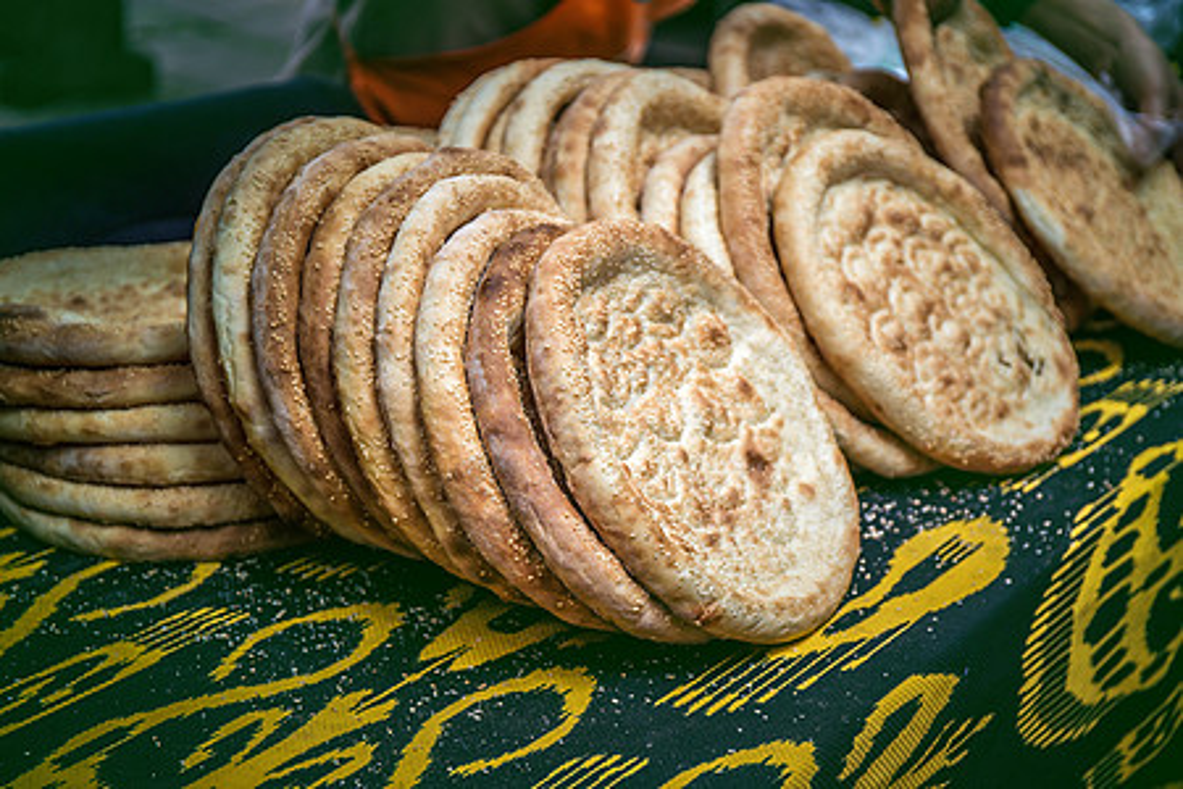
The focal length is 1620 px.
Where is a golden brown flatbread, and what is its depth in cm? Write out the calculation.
Position in the image: (534, 461)
Opposite edges: (482, 277), (634, 635)
Size in pixels = √((634 - 482)² + (635 - 277)²) = 389 px
True size ≈ 20.3 cm
Depth = focal length × true size / size in pixels = 1620 × 20.3 / 389 = 84.5 cm
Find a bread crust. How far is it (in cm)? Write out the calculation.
Position in the image: (690, 432)
Opposite edges: (569, 232), (805, 627)
Size in pixels = √((805 - 569)² + (627 - 232)²) = 460 px
True size ≈ 26.0 cm
Depth = focal length × true size / size in pixels = 1620 × 26.0 / 460 = 91.6 cm
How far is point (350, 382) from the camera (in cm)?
86.1
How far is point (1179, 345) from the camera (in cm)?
124.1
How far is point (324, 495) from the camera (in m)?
0.898
